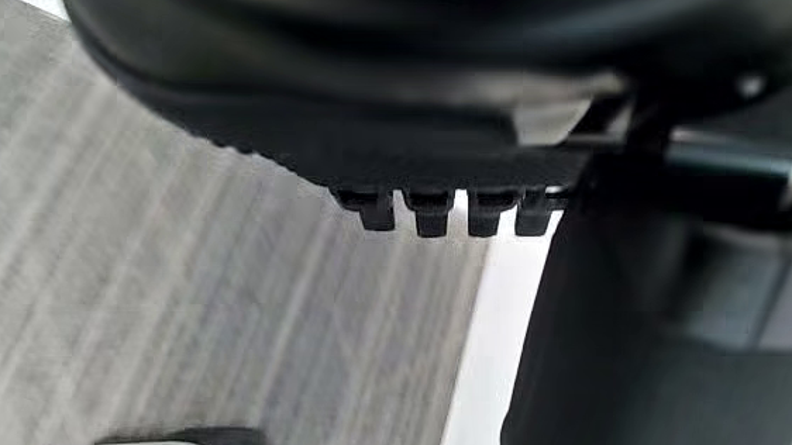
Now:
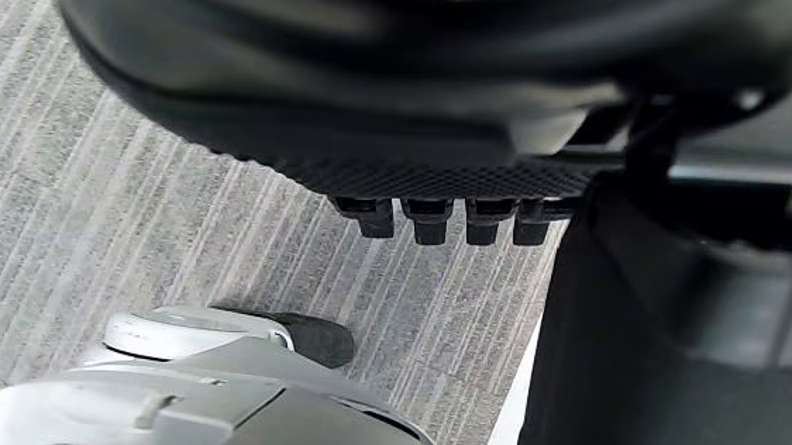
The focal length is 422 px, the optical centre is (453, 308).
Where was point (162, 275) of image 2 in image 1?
[35, 409]
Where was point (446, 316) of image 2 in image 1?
[365, 396]
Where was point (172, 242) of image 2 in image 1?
[45, 369]
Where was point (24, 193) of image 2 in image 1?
out of view
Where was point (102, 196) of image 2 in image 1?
out of view
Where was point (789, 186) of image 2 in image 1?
on the gripper
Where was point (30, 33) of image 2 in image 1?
out of view
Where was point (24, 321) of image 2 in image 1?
out of view
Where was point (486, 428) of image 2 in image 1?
out of view
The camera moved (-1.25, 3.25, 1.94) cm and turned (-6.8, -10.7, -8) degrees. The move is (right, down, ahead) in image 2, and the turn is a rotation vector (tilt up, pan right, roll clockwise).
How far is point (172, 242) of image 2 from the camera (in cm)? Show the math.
Same point in image 1: (45, 369)
Lens distortion: small
Without the rotation = (45, 369) rotated by (6.8, 10.7, 8) degrees = (175, 269)
Disparity in y = 269 − 242 = 27 px
Pixels from centre = 269 − 308 = -39 px
Depth = (focal length × move down − pixels from centre × move ahead) ÷ disparity = (422 × 3.25 − (-39) × 1.94) ÷ 27 = (1371.5 − (-75.66)) ÷ 27 = 1447.16 ÷ 27 = 53.6 cm
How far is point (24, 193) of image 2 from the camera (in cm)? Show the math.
Same point in image 1: out of view, so can't triangulate
Estimated depth ≈ 50.5 cm
